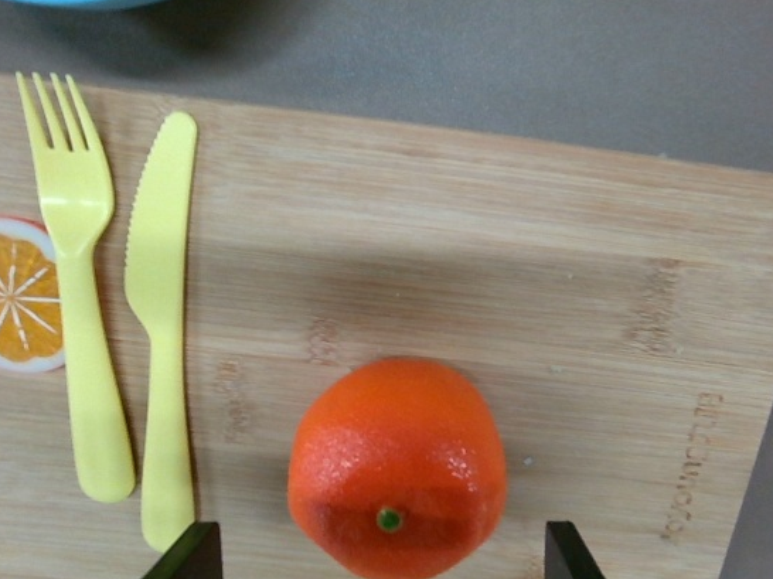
In gripper-forward terms, how far away is the yellow knife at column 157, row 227 from the tips? Answer in cm.
4 cm
In gripper-forward terms, how far away is the cutting board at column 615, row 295 from the tips? Answer in cm.
5 cm
Which way and how far, horizontally and vertically, to line the fingers up with the cutting board? Answer in cm.
right by 8 cm / up by 7 cm
What is the fingertip distance to the orange at column 397, row 465? Answer in cm.
2 cm
Need to align with the yellow knife: what's my horizontal and vertical correction? Answer in cm.
left by 8 cm / up by 9 cm
